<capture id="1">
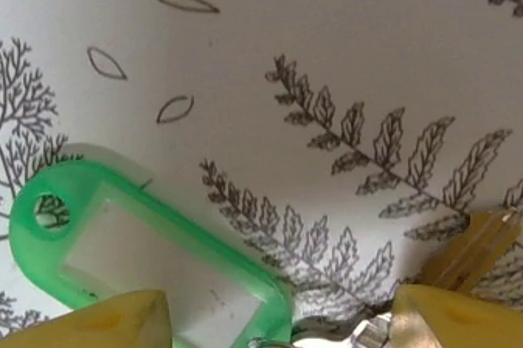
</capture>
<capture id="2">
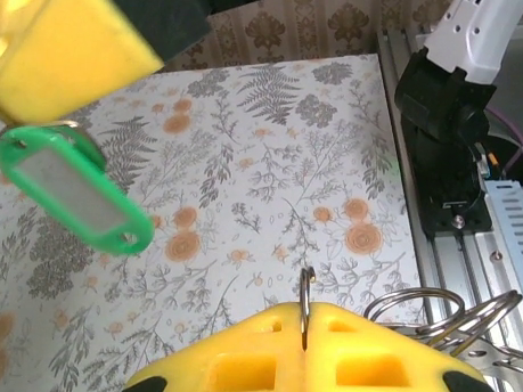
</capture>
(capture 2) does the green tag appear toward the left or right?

left

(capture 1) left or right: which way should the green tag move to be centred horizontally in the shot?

right

